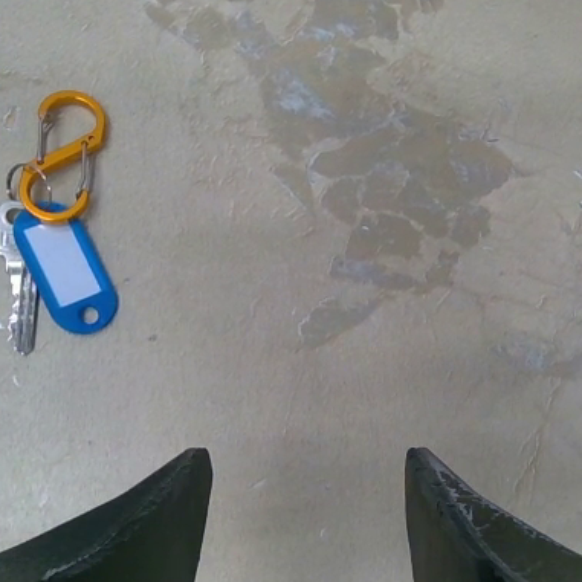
To put the orange clip at (89, 144) where the slim silver key at (0, 225) is, should it go right or left in the photo?
left

Against the blue-tagged key at (61, 258), is the orange clip at (89, 144) down or up in the picture?
up

Is the blue-tagged key at (61, 258) too wide to fit between gripper fingers that open to 1.5 inches?
nope

